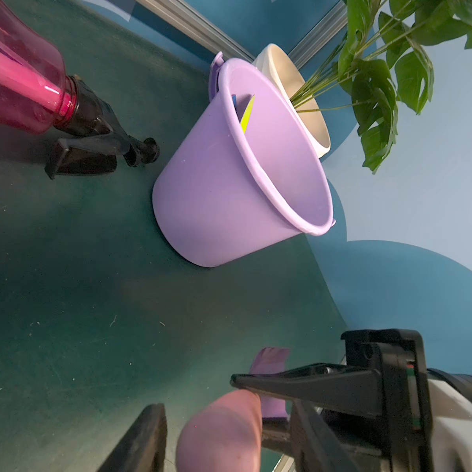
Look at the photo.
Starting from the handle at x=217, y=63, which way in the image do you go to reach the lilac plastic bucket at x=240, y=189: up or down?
down
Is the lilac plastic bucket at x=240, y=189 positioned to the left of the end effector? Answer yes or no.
no
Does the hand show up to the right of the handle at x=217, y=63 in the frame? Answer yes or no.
yes
